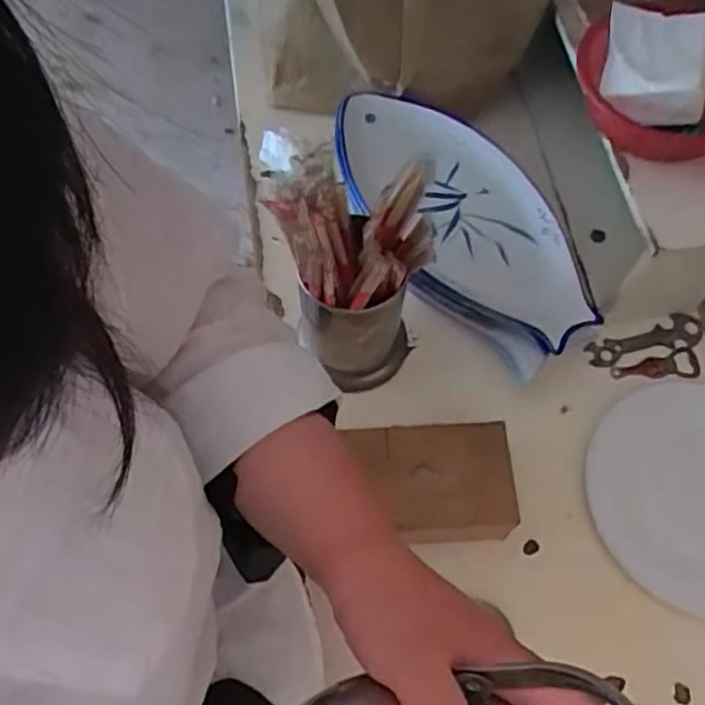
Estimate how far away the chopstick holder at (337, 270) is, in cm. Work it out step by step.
Edge pixels: (332, 155), (334, 381)
True size ~ 21.1 cm
Size in the image = sqrt((334 - 332)**2 + (381 - 155)**2) = 226 px
Focal length ~ 670 px
Distance = focal length * true size / size in the image = 670 * 21.1 / 226 = 62.6 cm
